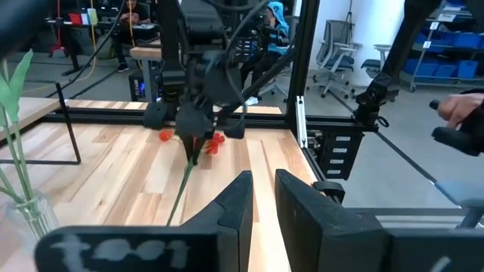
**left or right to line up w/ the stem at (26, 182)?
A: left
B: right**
A

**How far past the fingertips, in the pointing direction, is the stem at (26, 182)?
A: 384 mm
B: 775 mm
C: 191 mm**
C

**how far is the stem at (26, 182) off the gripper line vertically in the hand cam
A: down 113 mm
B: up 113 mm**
A

